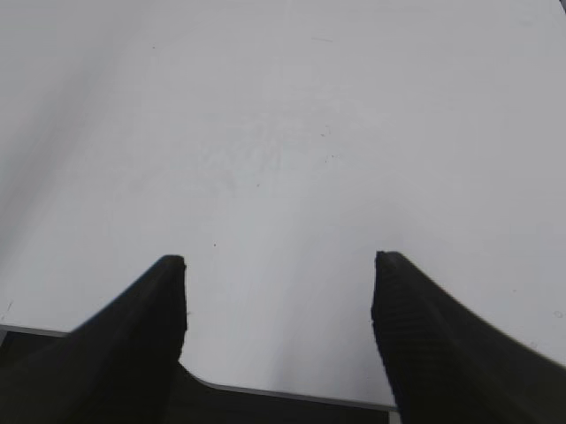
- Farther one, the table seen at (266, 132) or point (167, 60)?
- When the table seen at (266, 132) and point (167, 60) are compared by camera distance, the farther is point (167, 60).
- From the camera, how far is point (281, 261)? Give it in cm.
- The camera sees point (281, 261) at a depth of 37.9cm.
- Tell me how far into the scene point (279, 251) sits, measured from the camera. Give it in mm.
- The estimated depth of point (279, 251) from the camera is 385mm.
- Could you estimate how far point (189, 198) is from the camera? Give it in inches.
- Point (189, 198) has a depth from the camera of 16.7in.
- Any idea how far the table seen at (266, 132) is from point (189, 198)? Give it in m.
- The distance separating the table seen at (266, 132) and point (189, 198) is roughly 0.114m.
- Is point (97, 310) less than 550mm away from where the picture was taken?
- Yep
